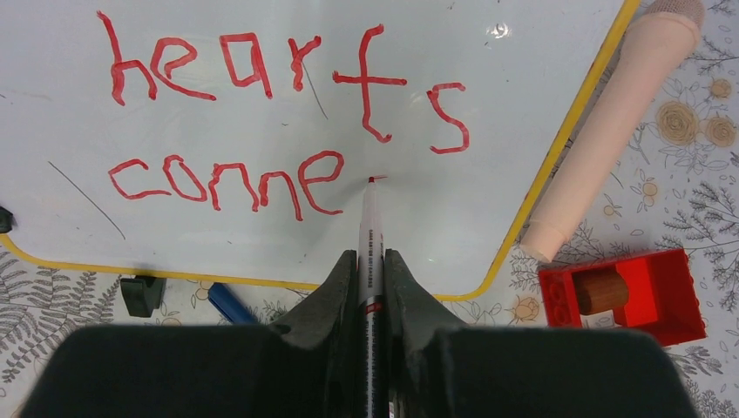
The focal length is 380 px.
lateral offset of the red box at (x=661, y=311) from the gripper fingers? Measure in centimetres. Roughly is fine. right 21 centimetres
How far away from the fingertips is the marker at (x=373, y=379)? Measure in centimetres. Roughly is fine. roughly 7 centimetres
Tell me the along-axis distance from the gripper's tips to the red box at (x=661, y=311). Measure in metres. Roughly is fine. roughly 0.04 metres
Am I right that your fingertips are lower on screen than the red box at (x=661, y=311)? no
